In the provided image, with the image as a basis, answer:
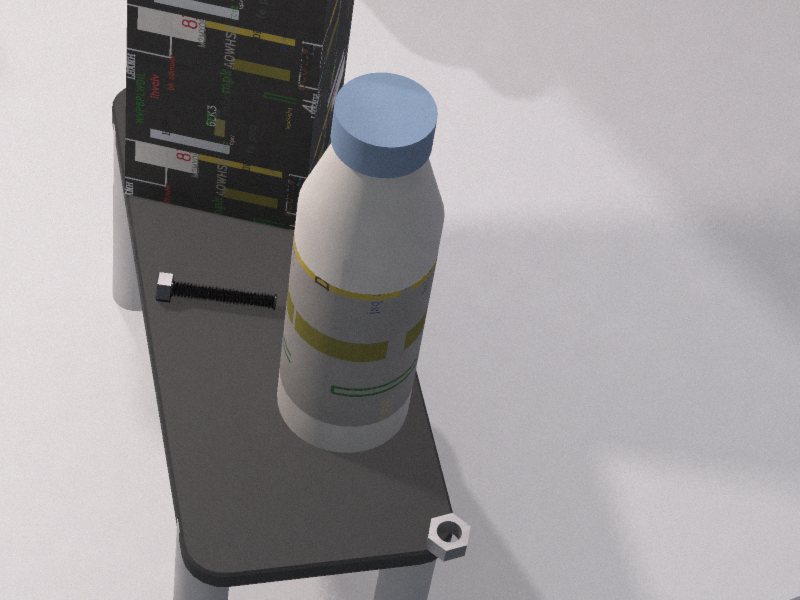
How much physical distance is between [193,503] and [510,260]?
25.6cm

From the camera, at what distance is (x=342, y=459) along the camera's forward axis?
2.283 feet

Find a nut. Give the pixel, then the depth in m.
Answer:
[449,527], 0.680 m

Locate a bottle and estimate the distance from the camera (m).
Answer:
[362,268], 0.624 m

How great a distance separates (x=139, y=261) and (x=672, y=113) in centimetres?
31.7

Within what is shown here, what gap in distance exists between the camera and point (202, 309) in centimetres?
72.9

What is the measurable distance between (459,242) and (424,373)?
73mm

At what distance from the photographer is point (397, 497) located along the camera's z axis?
0.69 meters

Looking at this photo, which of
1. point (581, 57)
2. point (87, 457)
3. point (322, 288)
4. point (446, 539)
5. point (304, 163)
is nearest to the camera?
point (322, 288)

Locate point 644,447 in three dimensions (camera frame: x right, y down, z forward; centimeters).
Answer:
(9.8, 5.9, 83.8)

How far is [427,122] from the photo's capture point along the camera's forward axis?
60.2 centimetres

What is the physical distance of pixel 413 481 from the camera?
2.275 feet

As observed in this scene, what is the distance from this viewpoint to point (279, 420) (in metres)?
0.70

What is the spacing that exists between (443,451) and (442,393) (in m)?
0.03

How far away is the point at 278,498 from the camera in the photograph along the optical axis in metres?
0.68

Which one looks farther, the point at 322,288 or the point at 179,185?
the point at 179,185

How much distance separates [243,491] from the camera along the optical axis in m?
0.68

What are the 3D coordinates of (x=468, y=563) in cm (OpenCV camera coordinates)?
(2.6, 10.0, 79.4)

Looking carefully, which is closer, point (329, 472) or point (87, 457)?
point (329, 472)
